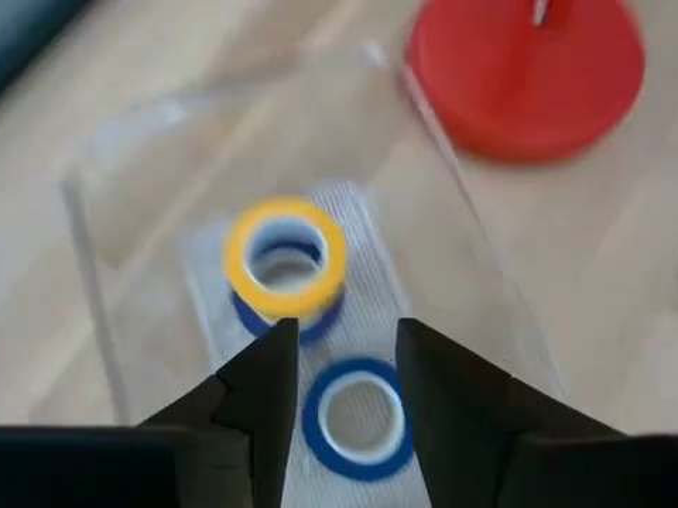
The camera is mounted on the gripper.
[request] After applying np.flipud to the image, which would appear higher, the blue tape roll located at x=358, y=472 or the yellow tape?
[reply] The blue tape roll
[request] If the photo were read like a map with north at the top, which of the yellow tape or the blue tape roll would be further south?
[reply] The blue tape roll
